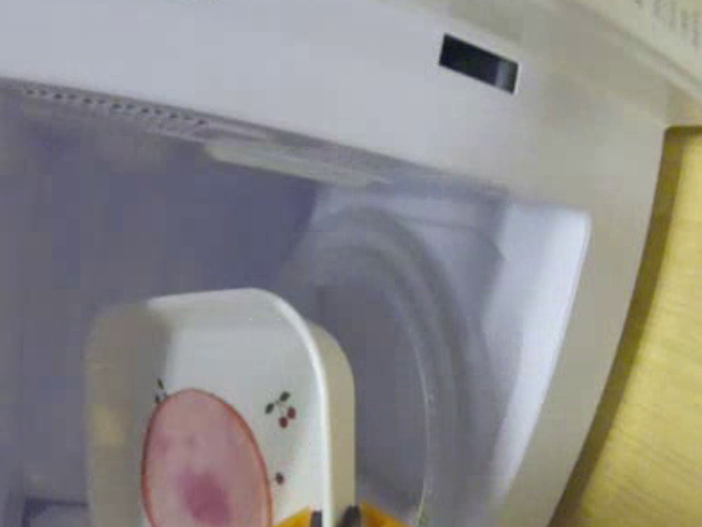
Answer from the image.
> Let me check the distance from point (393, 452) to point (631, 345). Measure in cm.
11.2
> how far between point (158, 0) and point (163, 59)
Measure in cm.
1.6
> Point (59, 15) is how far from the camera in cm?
9.7
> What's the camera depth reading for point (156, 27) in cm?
10.6
